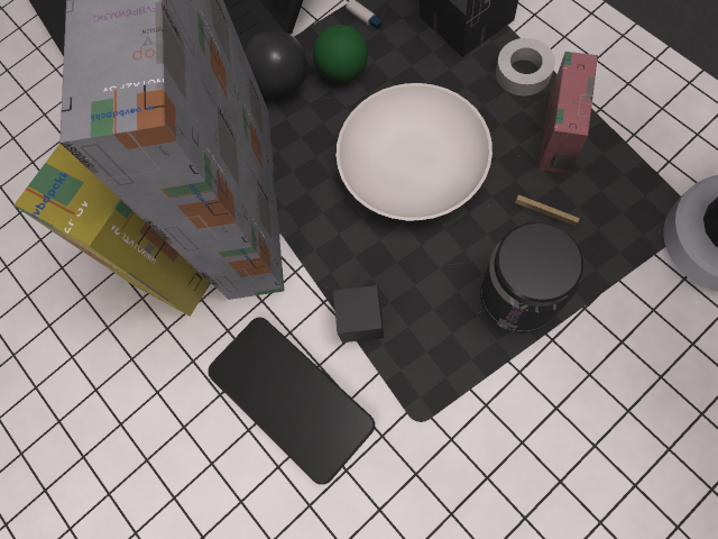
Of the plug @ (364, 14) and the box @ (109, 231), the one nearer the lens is the box.
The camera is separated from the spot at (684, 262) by 0.52 m.
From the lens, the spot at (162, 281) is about 0.50 m away.
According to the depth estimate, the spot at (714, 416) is 0.50 m from the camera.
